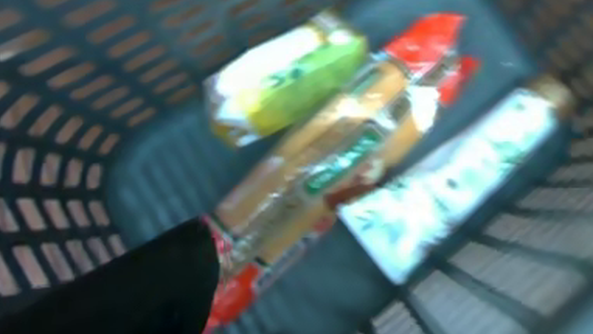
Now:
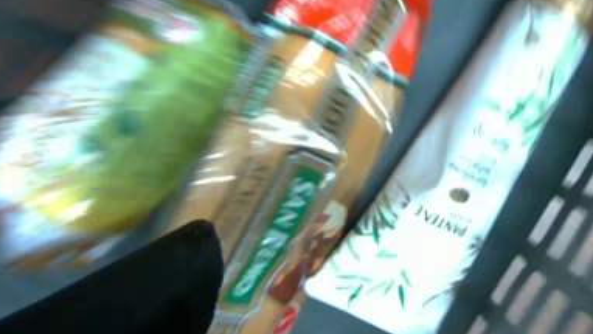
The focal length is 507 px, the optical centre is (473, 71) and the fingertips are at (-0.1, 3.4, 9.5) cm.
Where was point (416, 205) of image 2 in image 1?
[424, 181]
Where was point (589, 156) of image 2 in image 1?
[535, 195]
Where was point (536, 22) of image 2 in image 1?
[524, 99]
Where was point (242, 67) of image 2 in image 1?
[359, 70]
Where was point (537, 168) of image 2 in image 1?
[502, 194]
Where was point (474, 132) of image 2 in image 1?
[472, 149]
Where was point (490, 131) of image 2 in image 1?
[481, 153]
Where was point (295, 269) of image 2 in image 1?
[343, 191]
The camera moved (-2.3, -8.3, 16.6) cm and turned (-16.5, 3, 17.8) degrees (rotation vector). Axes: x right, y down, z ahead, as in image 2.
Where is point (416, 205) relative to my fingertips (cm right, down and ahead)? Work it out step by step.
Same point in image 1: (424, 181)
Lens distortion: small
Without the rotation = (424, 181) rotated by (16.5, -3, -17.8) degrees = (412, 49)
Parallax in y = 49 - 205 = -156 px
Pixels from centre = 49 - 71 = -22 px
Depth = (focal length * move down - pixels from centre * move ahead) / parallax = (507 * (-8.3) - (-22) * 16.6) / (-156) = (-4208.1 - (-365.2)) / (-156) = -3842.9 / (-156) = 24.6 cm
Right of the camera = (x - centre x) * depth / focal length = (416 - 473) * 24.6 / 507 = -2.8 cm
Down from the camera = (y - centre y) * depth / focal length = (205 - 71) * 24.6 / 507 = 6.5 cm
From the fingertips = (right, down, depth) - fingertips = (-2.8, 6.5, 24.6) - (-0.1, 3.4, 9.5) = (-2.7, 3.1, 15.1) cm
Is that point where the fingertips would close? no
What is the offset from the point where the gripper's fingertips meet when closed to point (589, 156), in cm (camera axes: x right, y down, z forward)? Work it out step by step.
Same point in image 1: (535, 195)
Lens distortion: small
Without the rotation = (535, 195) rotated by (16.5, -3, -17.8) degrees = (519, 29)
Parallax in y = 29 - 156 = -127 px
Pixels from centre = 29 - 71 = -42 px
Depth = (focal length * move down - pixels from centre * move ahead) / parallax = (507 * (-8.3) - (-42) * 16.6) / (-127) = (-4208.1 - (-697.2)) / (-127) = -3510.9 / (-127) = 27.6 cm
Right of the camera = (x - centre x) * depth / focal length = (589 - 473) * 27.6 / 507 = 6.3 cm
Down from the camera = (y - centre y) * depth / focal length = (156 - 71) * 27.6 / 507 = 4.6 cm
From the fingertips = (right, down, depth) - fingertips = (6.3, 4.6, 27.6) - (-0.1, 3.4, 9.5) = (6.4, 1.2, 18.1) cm
Is that point where the fingertips would close? no
